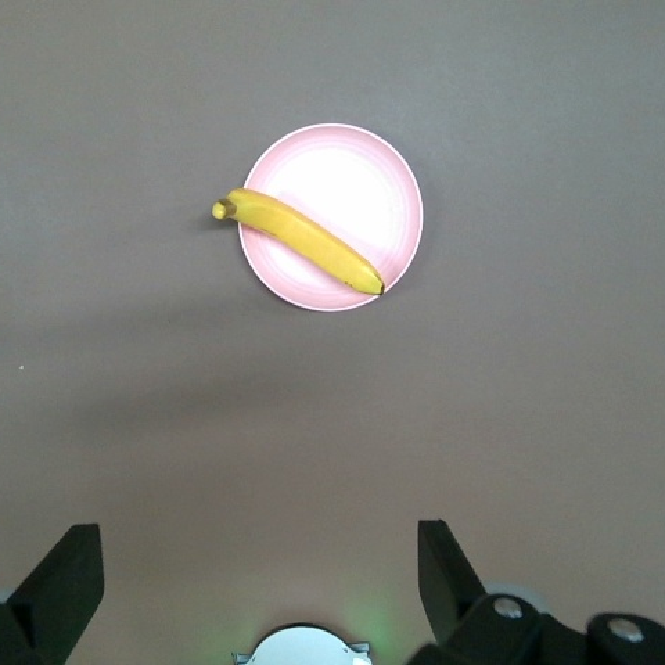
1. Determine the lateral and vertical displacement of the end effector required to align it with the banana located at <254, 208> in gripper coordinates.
The gripper should go 1.0 inches to the left and 5.6 inches up.
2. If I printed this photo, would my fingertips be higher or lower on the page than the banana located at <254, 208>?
In the photo, the fingertips appear lower than the banana located at <254, 208>.
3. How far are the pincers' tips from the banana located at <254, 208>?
I'd put it at 16.2 inches.
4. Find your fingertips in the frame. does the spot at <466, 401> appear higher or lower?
In the frame, the spot at <466, 401> appears higher than the fingertips.
